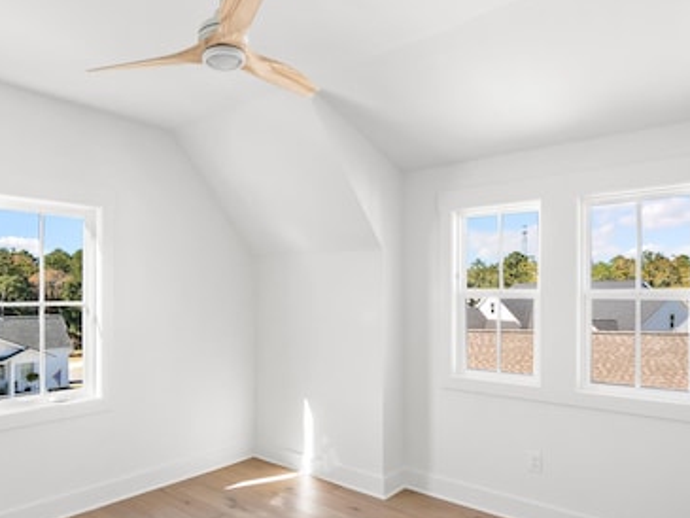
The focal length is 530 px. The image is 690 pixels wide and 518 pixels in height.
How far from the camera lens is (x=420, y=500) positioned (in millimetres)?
3692

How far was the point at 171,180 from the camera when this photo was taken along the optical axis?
3831mm

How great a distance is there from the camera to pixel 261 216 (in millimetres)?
4083

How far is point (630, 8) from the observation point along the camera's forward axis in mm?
2368

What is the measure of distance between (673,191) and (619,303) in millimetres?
670

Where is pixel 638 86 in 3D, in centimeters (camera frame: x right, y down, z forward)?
(138, -84, 281)

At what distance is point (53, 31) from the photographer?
7.62 ft

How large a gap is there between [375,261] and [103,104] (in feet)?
6.95

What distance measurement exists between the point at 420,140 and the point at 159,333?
2261mm

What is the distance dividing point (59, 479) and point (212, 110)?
8.40ft

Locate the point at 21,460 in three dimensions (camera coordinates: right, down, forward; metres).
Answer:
(-1.91, 1.19, 2.88)

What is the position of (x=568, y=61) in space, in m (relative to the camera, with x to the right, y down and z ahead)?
(1.03, -0.94, 2.71)

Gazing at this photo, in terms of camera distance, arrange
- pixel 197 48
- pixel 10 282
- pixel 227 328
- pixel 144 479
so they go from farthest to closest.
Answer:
1. pixel 227 328
2. pixel 144 479
3. pixel 10 282
4. pixel 197 48

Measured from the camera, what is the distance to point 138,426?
3.54m

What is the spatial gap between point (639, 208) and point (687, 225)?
0.23 metres

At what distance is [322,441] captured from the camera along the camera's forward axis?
402 centimetres

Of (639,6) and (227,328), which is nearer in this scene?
(639,6)

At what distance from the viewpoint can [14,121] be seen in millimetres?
2882

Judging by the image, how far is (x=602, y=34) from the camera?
2534mm

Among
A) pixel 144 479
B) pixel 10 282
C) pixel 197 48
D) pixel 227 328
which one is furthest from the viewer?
pixel 227 328

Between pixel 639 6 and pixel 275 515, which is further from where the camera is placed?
pixel 275 515

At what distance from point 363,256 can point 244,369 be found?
1459 mm
